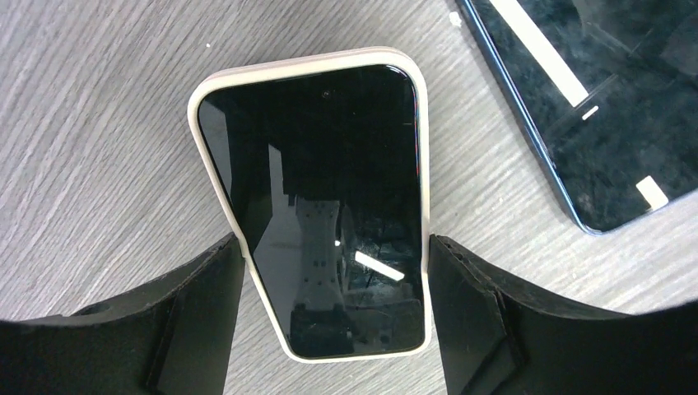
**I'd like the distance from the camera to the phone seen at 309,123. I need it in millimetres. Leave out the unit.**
114

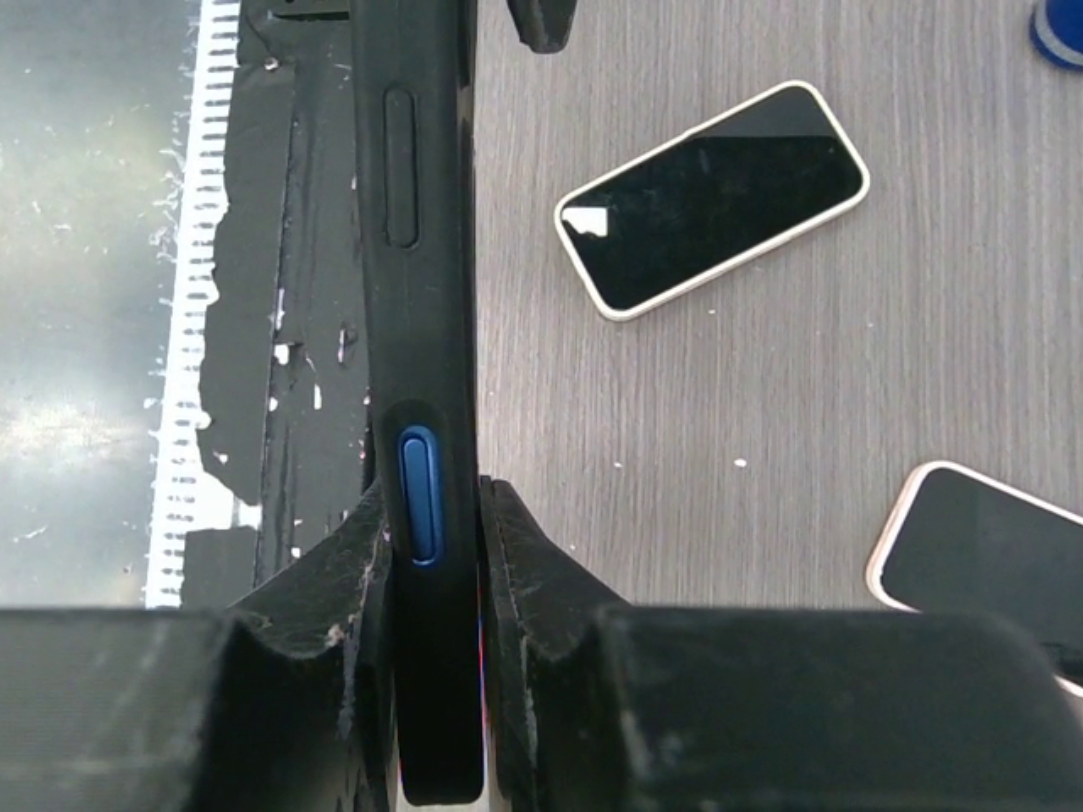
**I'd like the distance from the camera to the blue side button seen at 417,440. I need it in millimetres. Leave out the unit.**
93

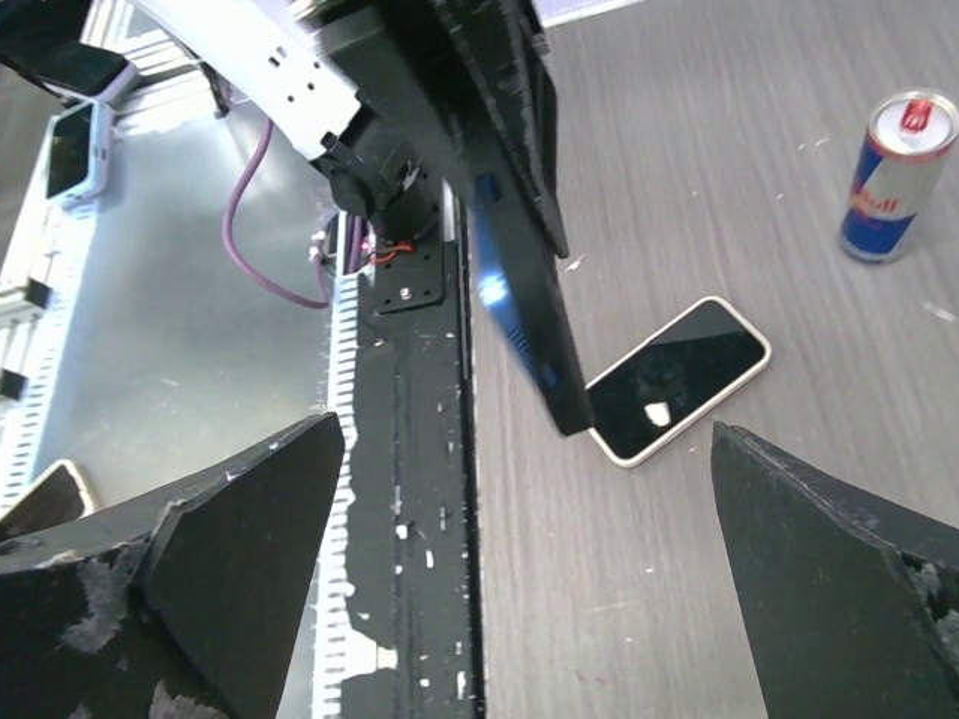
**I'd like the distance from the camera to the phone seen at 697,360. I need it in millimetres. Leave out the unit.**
514

